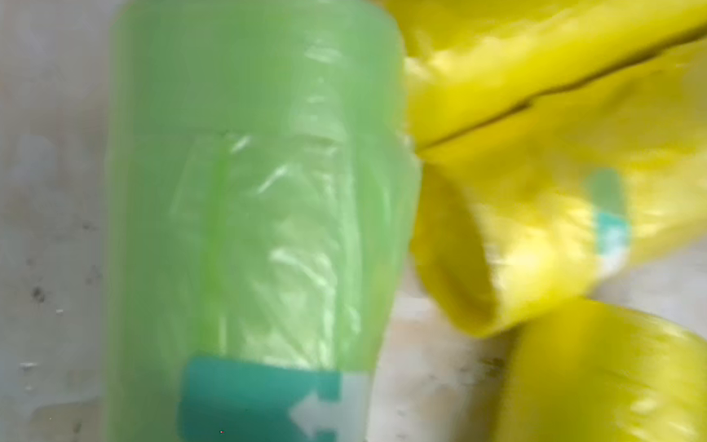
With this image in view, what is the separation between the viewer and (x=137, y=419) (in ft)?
0.21

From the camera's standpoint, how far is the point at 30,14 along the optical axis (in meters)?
0.16

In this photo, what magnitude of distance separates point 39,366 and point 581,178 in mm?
158

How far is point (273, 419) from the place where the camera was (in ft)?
0.22

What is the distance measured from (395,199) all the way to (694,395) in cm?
12.8

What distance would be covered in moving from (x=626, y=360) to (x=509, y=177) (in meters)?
0.05

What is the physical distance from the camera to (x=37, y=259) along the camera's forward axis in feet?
0.50

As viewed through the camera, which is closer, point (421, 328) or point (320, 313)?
point (320, 313)

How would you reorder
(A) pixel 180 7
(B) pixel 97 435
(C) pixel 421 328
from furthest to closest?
(C) pixel 421 328 > (B) pixel 97 435 > (A) pixel 180 7

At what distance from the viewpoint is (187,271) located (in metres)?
0.06

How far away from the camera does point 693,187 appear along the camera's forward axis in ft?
0.56

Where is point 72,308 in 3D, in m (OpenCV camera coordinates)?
(-0.085, 0.025, 0.154)

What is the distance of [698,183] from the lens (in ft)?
0.56

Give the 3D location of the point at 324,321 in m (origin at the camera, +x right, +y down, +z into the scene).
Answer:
(-0.004, 0.011, 0.067)

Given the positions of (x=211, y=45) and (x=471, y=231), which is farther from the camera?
(x=471, y=231)

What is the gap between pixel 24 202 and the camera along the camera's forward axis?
0.15 m

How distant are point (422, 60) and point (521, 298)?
0.06 meters

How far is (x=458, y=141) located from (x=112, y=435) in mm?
119

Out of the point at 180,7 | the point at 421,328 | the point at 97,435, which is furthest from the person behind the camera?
the point at 421,328

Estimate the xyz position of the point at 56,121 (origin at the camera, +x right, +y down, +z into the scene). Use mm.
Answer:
(-95, -29, 157)

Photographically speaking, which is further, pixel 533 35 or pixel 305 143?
pixel 533 35

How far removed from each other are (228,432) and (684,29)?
0.628 ft

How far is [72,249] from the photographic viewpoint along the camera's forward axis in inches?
6.14
